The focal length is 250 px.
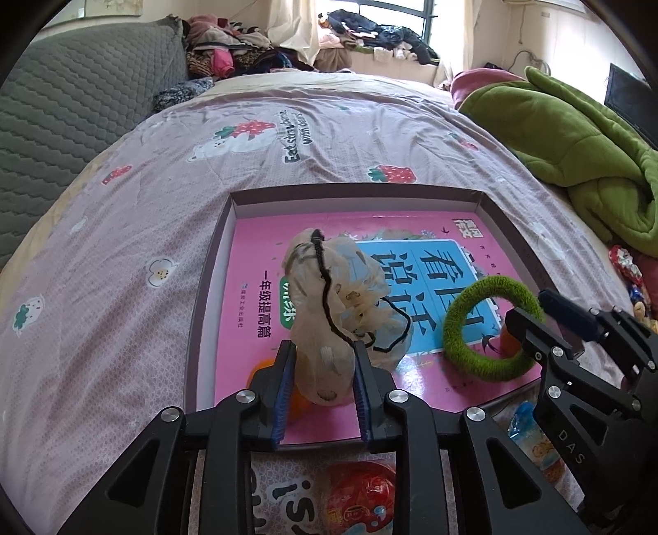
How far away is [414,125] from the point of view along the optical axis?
1.478 feet

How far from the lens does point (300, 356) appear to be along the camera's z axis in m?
0.112

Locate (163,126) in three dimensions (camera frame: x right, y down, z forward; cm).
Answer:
(-41.2, -39.7, 45.8)

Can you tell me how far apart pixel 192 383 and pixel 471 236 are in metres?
0.290

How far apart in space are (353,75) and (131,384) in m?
1.557

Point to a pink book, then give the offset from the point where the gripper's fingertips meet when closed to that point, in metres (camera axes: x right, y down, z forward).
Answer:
(247, 296), offset (-0.061, -0.023, 0.062)

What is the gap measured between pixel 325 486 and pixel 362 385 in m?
0.086

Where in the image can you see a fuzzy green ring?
(465, 354)

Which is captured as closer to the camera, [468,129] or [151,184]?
[151,184]

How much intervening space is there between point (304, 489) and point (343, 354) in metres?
0.092

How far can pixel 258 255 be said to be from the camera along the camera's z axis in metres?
0.220

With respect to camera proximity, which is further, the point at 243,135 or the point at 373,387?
the point at 243,135

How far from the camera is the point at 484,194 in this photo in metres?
0.258

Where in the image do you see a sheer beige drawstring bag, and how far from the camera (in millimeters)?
(341, 280), 123 millimeters

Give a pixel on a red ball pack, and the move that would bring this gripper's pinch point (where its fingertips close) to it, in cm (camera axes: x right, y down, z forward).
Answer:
(362, 498), offset (1.6, 5.5, -5.5)

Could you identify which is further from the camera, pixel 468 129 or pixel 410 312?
pixel 468 129

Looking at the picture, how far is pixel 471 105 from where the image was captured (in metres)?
0.509

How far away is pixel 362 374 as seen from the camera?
9.0 cm

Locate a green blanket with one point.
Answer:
(576,136)

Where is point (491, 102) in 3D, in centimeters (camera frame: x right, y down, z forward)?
(46.3, -50.0, 45.5)

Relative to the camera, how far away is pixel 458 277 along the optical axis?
0.209m

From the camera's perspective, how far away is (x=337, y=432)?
0.436 feet

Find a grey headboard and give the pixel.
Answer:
(82,103)
